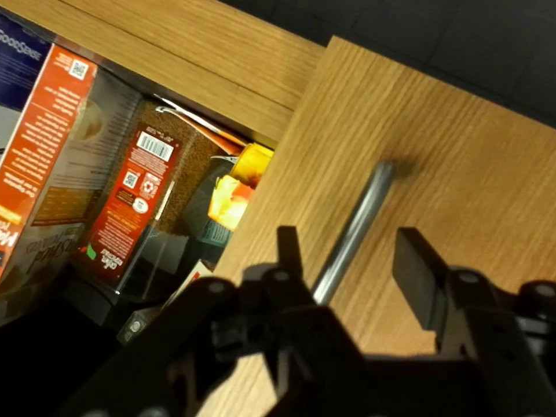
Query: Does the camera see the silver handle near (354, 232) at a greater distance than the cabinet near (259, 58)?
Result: No
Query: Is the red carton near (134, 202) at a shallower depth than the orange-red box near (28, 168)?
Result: No
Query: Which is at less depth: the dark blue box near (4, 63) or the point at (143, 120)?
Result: The dark blue box near (4, 63)
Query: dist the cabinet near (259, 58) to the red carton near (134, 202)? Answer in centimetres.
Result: 22.0 cm
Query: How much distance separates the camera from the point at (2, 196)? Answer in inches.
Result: 13.5 in
